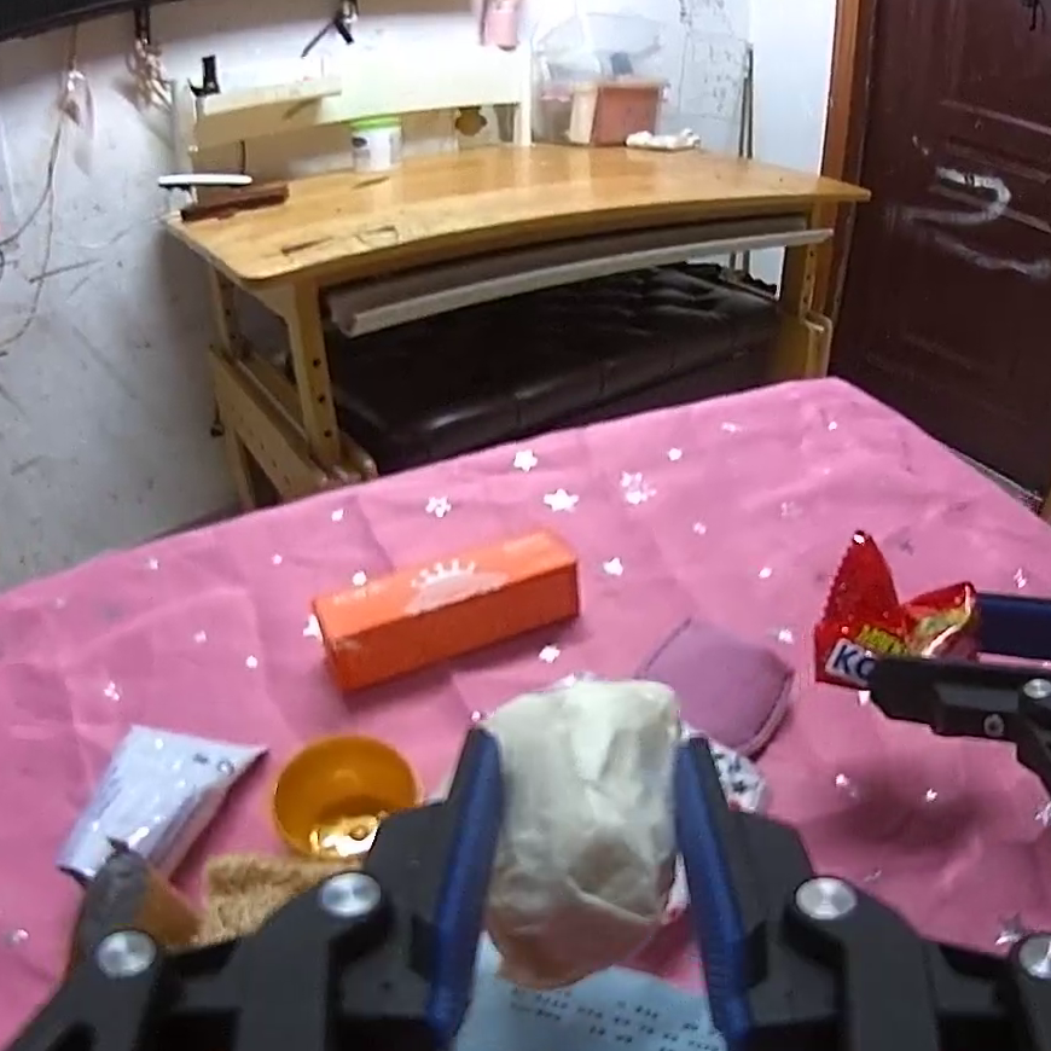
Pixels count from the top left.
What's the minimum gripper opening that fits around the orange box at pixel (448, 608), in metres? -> 0.036m
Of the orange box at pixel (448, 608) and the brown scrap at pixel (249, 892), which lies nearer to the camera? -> the brown scrap
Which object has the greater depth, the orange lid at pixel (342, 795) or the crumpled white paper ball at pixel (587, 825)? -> the orange lid
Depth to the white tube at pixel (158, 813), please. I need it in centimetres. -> 17.4cm
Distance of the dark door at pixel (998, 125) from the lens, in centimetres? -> 133.7cm
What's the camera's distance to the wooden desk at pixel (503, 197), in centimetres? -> 92.2cm
